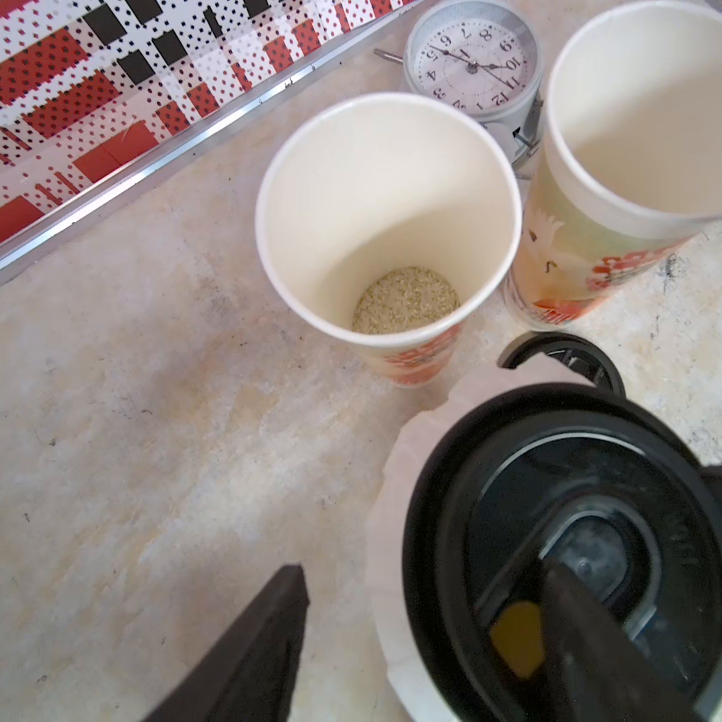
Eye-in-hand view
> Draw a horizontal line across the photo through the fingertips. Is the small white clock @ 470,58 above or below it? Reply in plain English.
The small white clock @ 470,58 appears above the fingertips in the photo.
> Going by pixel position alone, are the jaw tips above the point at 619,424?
No.
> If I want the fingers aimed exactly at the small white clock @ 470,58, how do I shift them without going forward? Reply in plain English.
39 millimetres to the right and 137 millimetres up to line up with the small white clock @ 470,58.
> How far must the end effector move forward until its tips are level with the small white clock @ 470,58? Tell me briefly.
306 millimetres or so.
